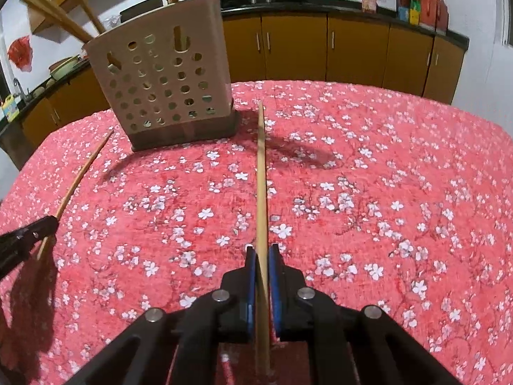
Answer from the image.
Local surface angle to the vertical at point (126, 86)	4°
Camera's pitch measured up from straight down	41°
